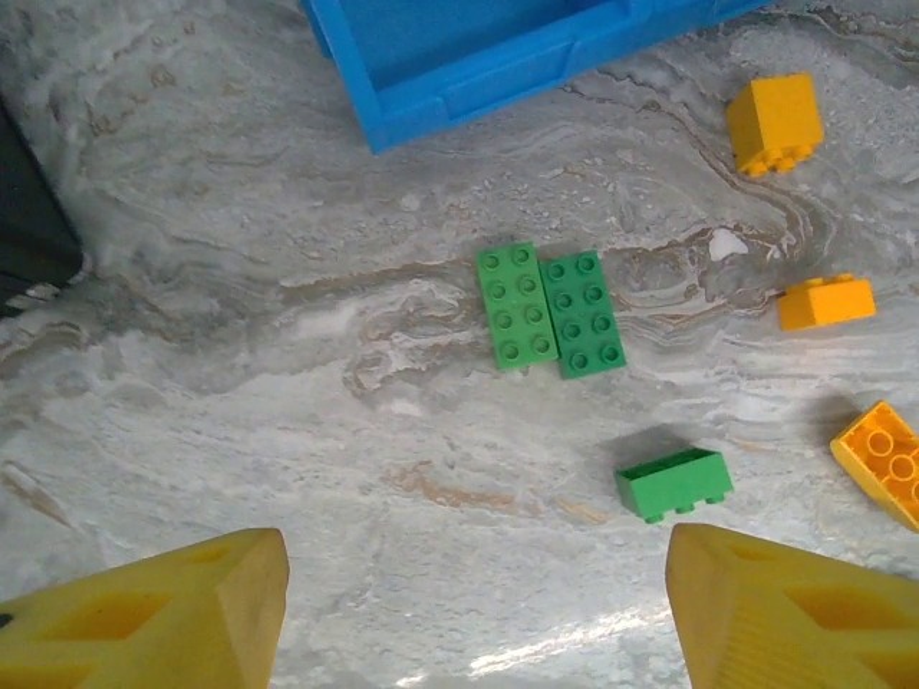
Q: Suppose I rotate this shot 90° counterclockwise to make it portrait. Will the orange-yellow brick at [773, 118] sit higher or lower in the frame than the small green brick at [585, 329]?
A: Higher
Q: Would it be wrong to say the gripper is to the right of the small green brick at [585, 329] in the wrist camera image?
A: Yes
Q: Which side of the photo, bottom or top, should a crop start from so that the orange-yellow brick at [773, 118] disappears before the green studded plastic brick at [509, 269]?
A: Top
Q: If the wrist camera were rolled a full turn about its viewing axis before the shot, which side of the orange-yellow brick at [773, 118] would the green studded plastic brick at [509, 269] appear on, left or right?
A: Left
